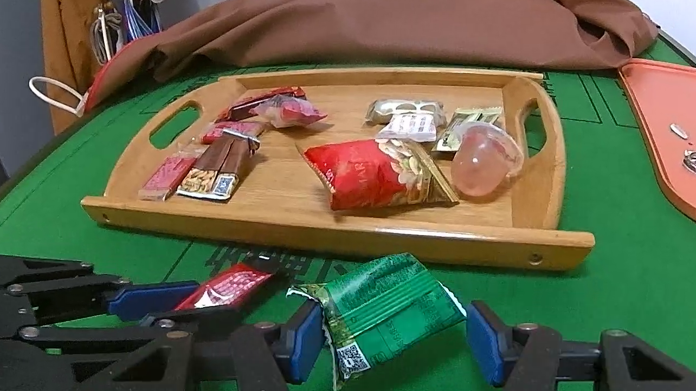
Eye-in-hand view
Cropping away the half of the image with the part of the orange tray near (674, 124), which half would be kept, left or right?
=> left
Suppose you skip the pink jelly cup except when it is farther from the camera than the green snack packet near (386, 314). Do you skip the pink jelly cup?
=> no
If I pad the canvas so the pink jelly cup ends up centred, which side needs the extra padding, right or left?
=> right
If the two objects were slid sideways until they lined up along the camera's line of sight, which would block the other from view, the pink jelly cup or the green snack packet near (386, 314)?
=> the green snack packet
If this photo were flipped upside down, would the pink jelly cup appear above the green snack packet near (386, 314)?
=> no
